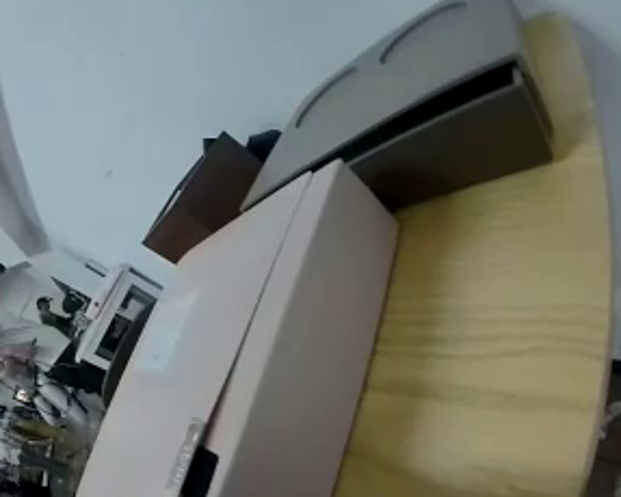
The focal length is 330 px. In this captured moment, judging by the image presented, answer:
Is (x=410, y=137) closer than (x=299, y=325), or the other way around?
(x=299, y=325)

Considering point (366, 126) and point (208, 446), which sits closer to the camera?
point (208, 446)

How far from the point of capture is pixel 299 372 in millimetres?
124

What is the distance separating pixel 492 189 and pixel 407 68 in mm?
106

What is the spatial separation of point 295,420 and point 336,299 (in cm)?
5.8

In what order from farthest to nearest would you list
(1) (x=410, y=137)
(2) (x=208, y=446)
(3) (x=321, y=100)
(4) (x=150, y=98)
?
(4) (x=150, y=98), (3) (x=321, y=100), (1) (x=410, y=137), (2) (x=208, y=446)

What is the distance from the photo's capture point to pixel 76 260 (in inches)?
85.66

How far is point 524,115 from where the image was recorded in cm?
14.0

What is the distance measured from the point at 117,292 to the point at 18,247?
3.279ft

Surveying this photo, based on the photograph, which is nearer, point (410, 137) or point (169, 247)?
point (410, 137)

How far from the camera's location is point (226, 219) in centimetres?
40.6

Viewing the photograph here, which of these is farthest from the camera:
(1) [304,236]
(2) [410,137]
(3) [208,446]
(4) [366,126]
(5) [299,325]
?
(4) [366,126]

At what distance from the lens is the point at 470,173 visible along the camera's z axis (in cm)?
17.5

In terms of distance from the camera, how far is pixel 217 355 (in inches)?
5.00

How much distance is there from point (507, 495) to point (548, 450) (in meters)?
0.020

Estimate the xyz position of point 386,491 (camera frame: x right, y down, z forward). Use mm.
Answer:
(32, 92, 103)

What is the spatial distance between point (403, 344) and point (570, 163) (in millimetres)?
119

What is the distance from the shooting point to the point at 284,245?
0.162 m

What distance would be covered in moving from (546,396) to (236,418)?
109 mm

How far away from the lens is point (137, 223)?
1.081 m

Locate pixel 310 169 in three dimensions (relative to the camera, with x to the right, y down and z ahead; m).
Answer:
(0.000, -0.056, 0.242)

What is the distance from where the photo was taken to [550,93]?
0.180m

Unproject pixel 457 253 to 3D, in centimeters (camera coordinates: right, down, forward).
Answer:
(7.2, 0.0, 15.9)
